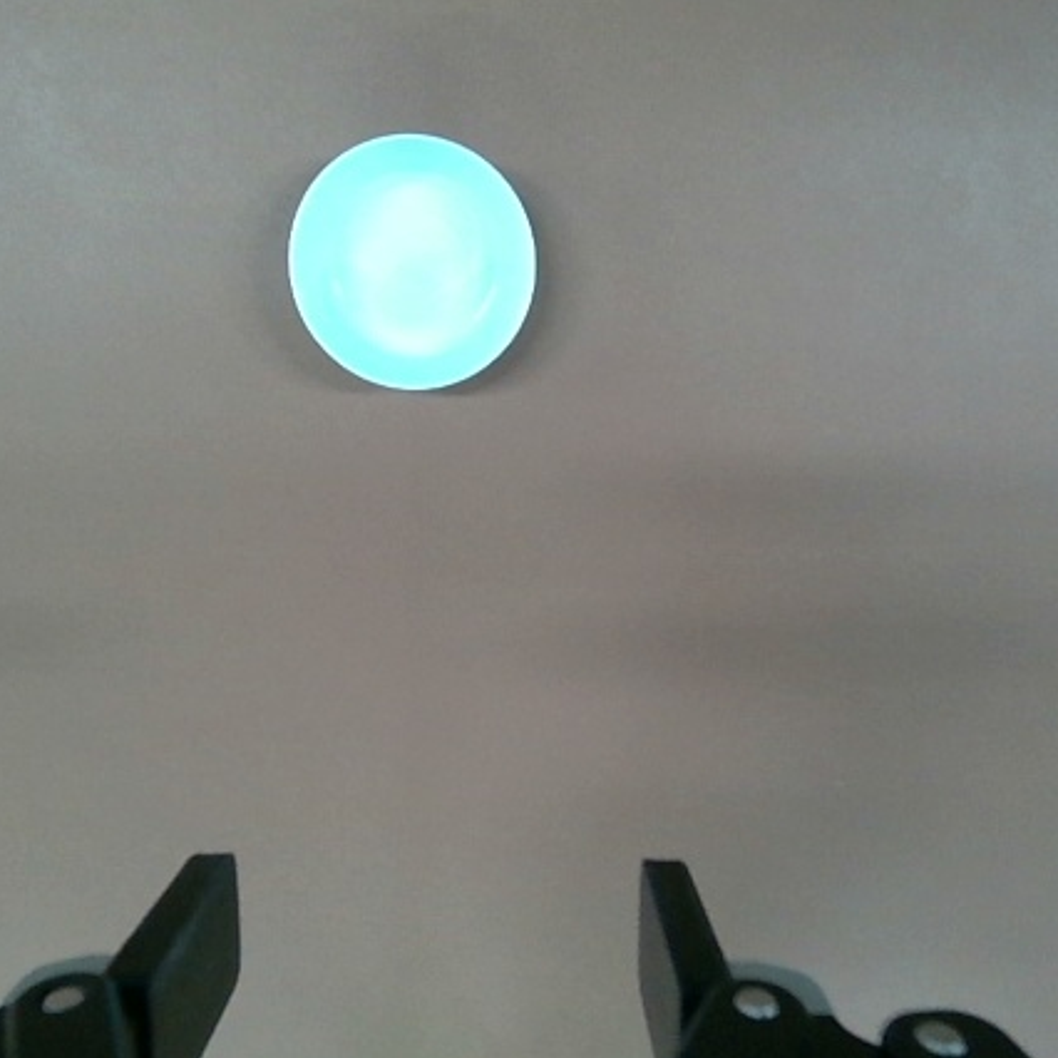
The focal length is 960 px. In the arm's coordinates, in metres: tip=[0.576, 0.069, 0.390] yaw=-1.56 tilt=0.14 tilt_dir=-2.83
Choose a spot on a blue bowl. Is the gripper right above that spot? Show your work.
Blue bowl: pixel (415, 262)
Where the gripper would land: (451, 483)
Gap right in the image ≈ -0.016 m
Gap up in the image ≈ 0.121 m
Image right, in the arm's axes = (cos(yaw), sin(yaw)) = (cos(-1.56), sin(-1.56)) = (0.011, -1.000)
Image up, in the arm's axes = (-sin(yaw), cos(yaw)) = (1.000, 0.011)
Move = gap right × image right + gap up × image up = -0.016 × (0.011, -1.000) + 0.121 × (1.000, 0.011) = (0.121, 0.017) m
Goal = tip + move = (0.576, 0.069) + (0.121, 0.017) = (0.697, 0.086) m
Distance to move = √(0.121² + 0.017²) = 0.122 m
Lined up (within 0.02 m)? 0.122 ≥ 0.02, so no
